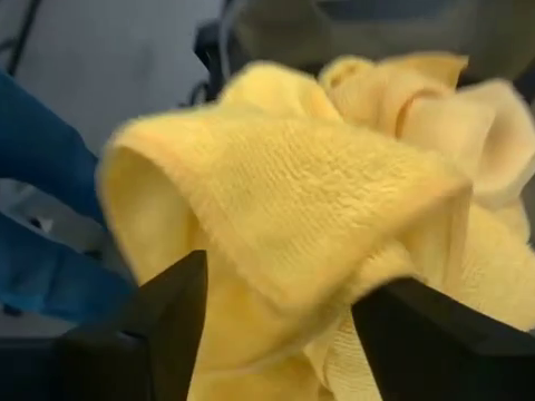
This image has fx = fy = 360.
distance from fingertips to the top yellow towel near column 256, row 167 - 3 cm
